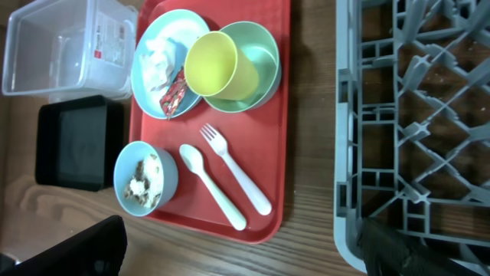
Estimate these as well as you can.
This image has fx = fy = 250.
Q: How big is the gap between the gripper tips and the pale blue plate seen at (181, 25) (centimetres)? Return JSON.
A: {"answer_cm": 41.4}
